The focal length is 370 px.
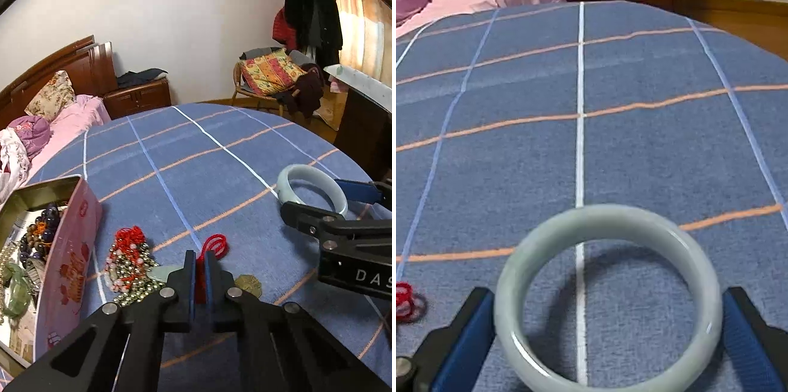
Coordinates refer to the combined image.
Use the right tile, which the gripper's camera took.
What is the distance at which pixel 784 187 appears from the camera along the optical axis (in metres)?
0.158

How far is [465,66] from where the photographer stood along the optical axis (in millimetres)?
285

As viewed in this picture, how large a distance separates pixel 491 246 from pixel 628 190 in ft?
0.228

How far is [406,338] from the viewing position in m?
0.142

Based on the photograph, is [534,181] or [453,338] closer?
[453,338]

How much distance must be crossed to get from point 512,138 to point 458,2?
97.9cm

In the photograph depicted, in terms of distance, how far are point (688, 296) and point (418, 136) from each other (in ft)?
0.668

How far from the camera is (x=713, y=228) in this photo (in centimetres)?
15.3

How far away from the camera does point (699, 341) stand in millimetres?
99

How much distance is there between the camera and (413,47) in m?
0.332

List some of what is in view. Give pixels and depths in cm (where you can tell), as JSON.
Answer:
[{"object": "blue checked tablecloth", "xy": [646, 145], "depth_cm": 19.3}, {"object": "pale jade bangle", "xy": [610, 315]}]

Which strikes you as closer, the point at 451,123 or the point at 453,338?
the point at 453,338

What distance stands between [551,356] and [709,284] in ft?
0.216

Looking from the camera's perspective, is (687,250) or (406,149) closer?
(687,250)

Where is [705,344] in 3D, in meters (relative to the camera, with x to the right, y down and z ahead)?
(0.033, 0.043, 0.098)

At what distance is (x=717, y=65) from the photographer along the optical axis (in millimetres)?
229

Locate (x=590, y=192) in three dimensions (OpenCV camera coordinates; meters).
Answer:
(-0.001, -0.002, 0.180)

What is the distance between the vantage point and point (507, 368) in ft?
0.426
